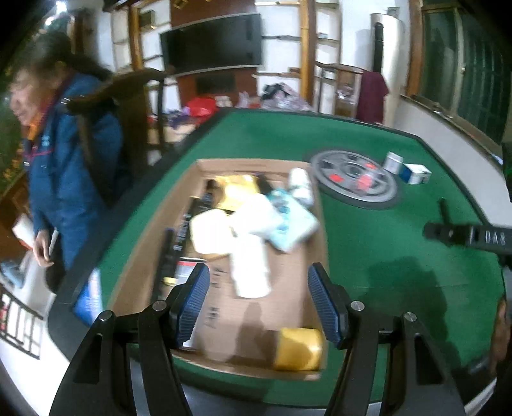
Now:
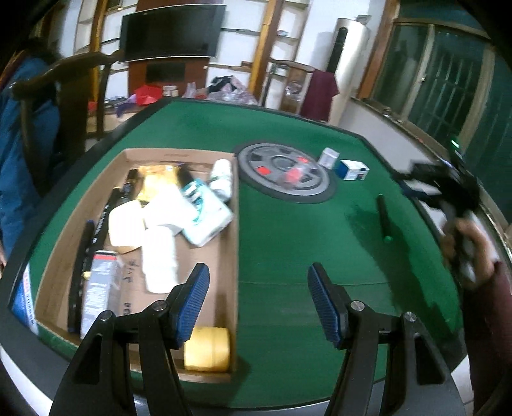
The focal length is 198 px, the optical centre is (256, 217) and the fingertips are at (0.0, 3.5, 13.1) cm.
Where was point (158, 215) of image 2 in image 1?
[247, 223]
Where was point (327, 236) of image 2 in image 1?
[402, 241]
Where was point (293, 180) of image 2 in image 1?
[364, 186]
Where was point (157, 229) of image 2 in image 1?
[248, 237]
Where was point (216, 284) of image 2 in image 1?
[303, 288]
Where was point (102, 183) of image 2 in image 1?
[179, 192]
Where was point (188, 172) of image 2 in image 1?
[266, 181]
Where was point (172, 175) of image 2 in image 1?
[253, 184]
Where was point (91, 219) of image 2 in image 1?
[169, 227]
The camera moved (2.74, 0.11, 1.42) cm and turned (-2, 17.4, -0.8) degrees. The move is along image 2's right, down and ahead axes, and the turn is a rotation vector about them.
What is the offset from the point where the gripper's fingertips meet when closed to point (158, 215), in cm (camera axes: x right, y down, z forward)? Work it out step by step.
In image 1: (247, 223)
Lens distortion: too large to triangulate
Depth by eye ≈ 17.6 cm
Right of the camera ≈ -9.5 cm
Down from the camera ≈ -0.2 cm
From the fingertips = (right, down, depth) - fingertips = (-9.5, -0.2, 17.6) - (0.0, 3.5, 13.1) = (-9.5, -3.7, 4.5) cm
Between the fingers? no
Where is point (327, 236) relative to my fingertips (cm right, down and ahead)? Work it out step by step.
In image 1: (402, 241)
Lens distortion: too large to triangulate
Depth by eye ≈ 27.4 cm
Right of the camera ≈ 10.4 cm
Down from the camera ≈ 2.7 cm
From the fingertips = (right, down, depth) - fingertips = (10.4, 2.7, 27.4) - (0.0, 3.5, 13.1) = (10.4, -0.8, 14.3) cm
Between the fingers? no
